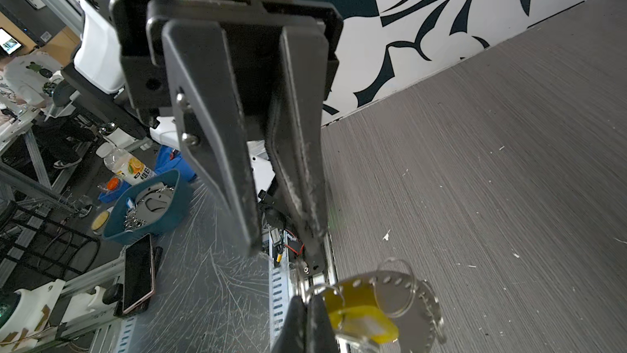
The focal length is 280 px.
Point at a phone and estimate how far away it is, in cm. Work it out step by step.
Location: (138, 261)
Opposite edges: (138, 305), (141, 238)
Size in the image = sqrt((141 - 138)^2 + (305 - 238)^2) = 67 px
Physical size ≈ 15.7 cm
Depth = focal length * physical size / size in the image = 280 * 15.7 / 67 = 65.6 cm
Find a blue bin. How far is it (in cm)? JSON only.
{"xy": [174, 214], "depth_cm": 71.2}
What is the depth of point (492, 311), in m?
0.36
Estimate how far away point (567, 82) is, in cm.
50.0
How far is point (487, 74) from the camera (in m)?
0.59
